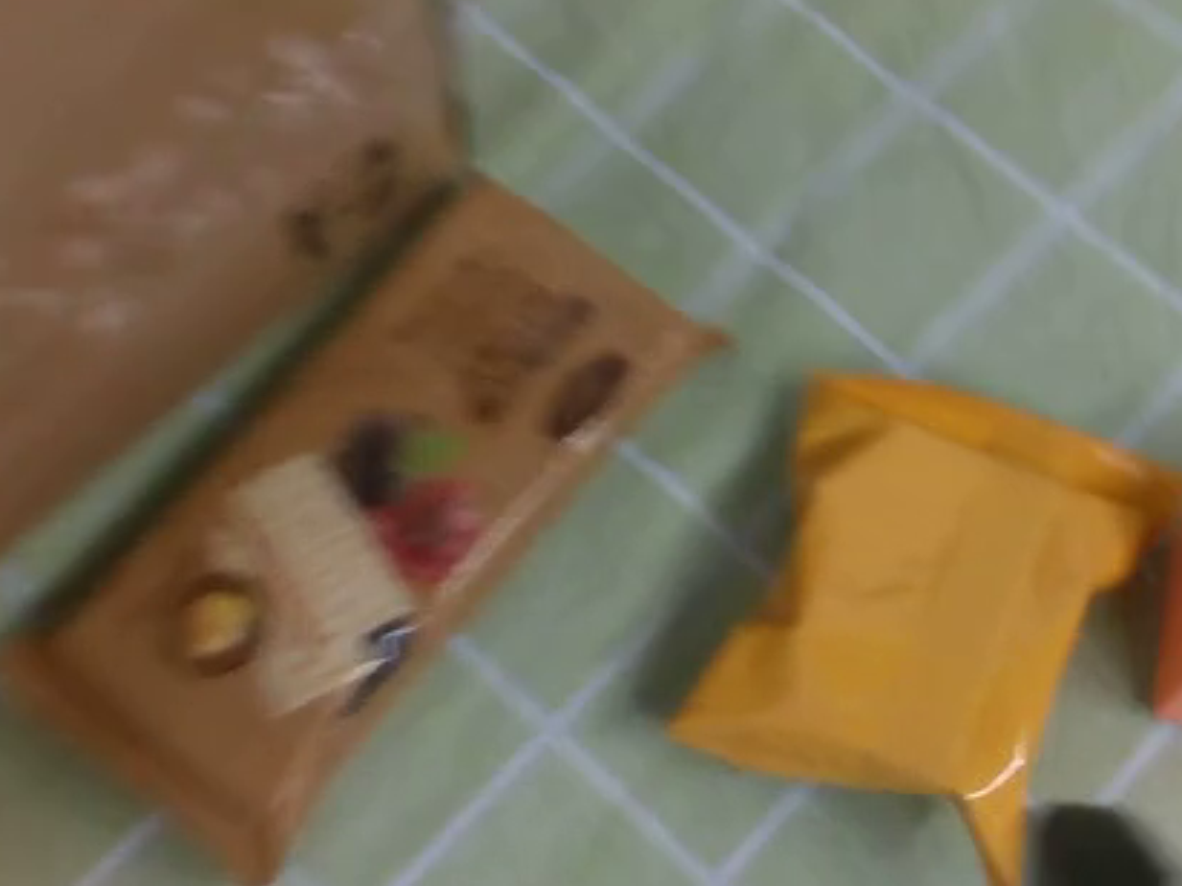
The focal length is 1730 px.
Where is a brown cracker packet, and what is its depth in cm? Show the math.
Location: (501, 355)
Edges: (127, 778), (573, 235)
Size in pixels = sqrt((573 - 127)^2 + (778 - 235)^2) = 703 px
Actual size ≈ 13.3 cm
Depth = focal length * actual size / size in pixels = 1730 * 13.3 / 703 = 32.7 cm
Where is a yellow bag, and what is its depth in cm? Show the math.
Location: (898, 665)
Edges: (854, 785), (1010, 410)
Size in pixels = sqrt((1010 - 854)^2 + (785 - 410)^2) = 406 px
Actual size ≈ 7.7 cm
Depth = focal length * actual size / size in pixels = 1730 * 7.7 / 406 = 32.8 cm
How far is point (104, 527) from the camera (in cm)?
34.6
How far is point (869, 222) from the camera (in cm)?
37.2
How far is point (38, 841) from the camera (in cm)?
32.4
